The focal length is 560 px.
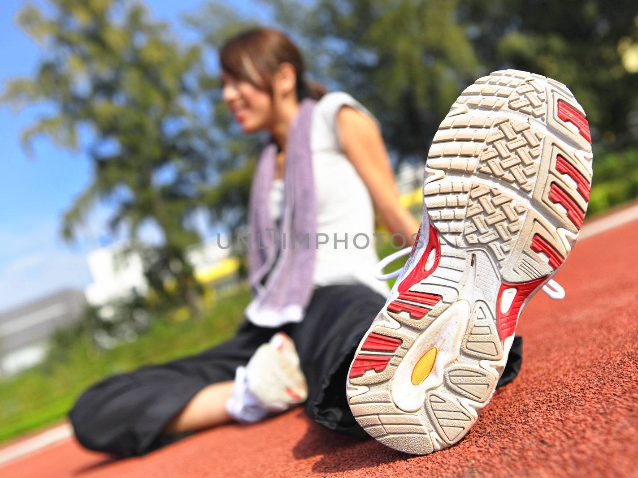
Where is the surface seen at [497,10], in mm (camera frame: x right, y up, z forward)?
(6056, 7760, 18956)

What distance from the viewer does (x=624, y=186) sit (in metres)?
8.94

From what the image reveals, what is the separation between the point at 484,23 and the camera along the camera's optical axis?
64.2 ft

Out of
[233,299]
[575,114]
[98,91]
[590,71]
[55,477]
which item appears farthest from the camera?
[590,71]

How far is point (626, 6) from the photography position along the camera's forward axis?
16551mm

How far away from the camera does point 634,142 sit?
44.5 ft

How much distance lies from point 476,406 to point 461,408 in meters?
0.03

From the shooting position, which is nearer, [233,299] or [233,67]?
[233,67]

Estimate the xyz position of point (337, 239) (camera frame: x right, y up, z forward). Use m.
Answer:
(0.07, 0.00, 2.00)

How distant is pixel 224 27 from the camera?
65.3 feet

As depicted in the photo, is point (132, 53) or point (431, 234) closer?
point (431, 234)

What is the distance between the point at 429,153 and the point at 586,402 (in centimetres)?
51

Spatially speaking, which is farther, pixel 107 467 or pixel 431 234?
pixel 107 467

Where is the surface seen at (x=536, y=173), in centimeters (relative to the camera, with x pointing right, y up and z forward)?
(36, 11, 92)

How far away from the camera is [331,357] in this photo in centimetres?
137

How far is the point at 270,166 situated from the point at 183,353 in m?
6.20

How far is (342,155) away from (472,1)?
19080 mm

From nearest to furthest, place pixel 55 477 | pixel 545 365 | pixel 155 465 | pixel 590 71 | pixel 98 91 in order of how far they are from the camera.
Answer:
pixel 545 365
pixel 155 465
pixel 55 477
pixel 98 91
pixel 590 71

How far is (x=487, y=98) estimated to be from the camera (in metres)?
0.98

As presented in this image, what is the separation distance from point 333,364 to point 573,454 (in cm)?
54

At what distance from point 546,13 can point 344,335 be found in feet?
63.9

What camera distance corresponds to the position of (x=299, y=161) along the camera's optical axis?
82.0 inches

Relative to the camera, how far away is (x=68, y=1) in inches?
469
